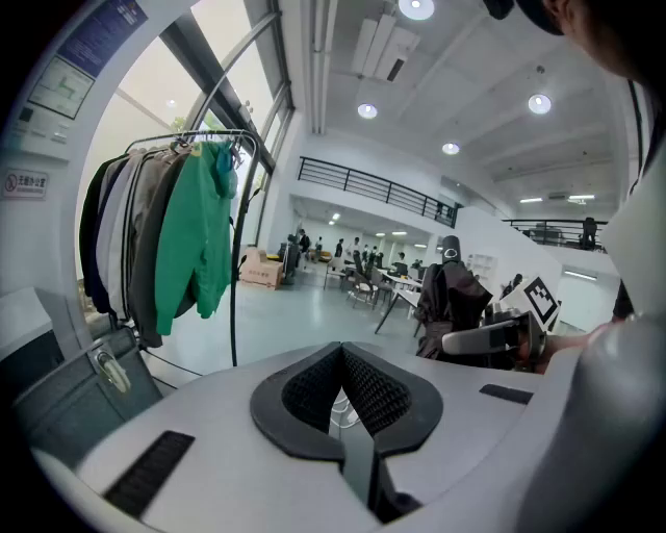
How far is the spot at (267,273) from where the picture was taken (meters)? No need to be exact. -> It's roughly 3.0 meters from the lens.
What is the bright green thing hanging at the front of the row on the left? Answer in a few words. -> A green long-sleeved garment
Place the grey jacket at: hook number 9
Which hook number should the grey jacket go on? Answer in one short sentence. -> The grey jacket should go on hook number 9.
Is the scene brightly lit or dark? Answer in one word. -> Bright
How far back from the lens is the spot at (206,329) (meters)? No need to be exact. -> It's about 1.4 meters away.
Tell me the distance from the viewpoint to the rack at (237,239). Give it in meters. No need to be exact. -> The camera is 0.6 meters from the rack at (237,239).
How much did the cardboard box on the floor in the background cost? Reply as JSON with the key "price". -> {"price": "can't tell from the photo"}
